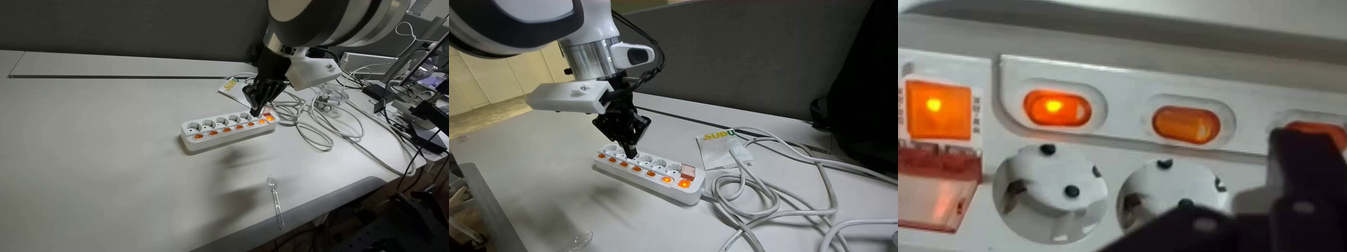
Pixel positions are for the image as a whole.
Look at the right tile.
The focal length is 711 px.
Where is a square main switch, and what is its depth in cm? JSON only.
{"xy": [938, 109], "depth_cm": 23.5}
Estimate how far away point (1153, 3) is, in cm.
25.4
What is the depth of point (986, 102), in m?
0.229
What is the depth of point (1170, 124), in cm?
23.1
